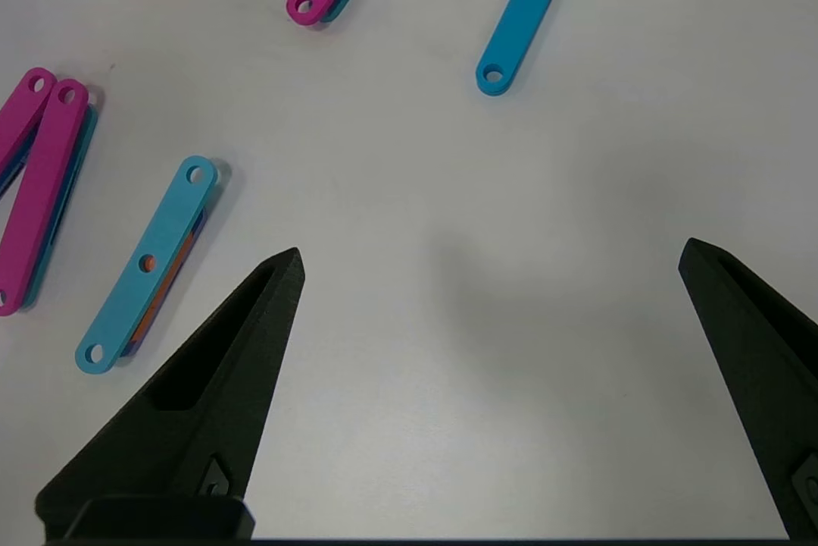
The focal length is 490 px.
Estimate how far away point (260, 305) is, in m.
0.103
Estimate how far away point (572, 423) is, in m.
0.218
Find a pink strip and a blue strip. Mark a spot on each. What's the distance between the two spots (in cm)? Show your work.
Pink strip: at (38, 194), depth ≈ 25.4 cm
Blue strip: at (112, 328), depth ≈ 23.8 cm
Offset across the image ≈ 8.5 cm
Depth offset = 25.4 - 23.8 = 1.6 cm
Straight-line distance = sqrt(offset across the image^2 + depth offset^2) = sqrt(8.5^2 + 1.6^2) = 8.6 cm
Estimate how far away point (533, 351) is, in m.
0.225
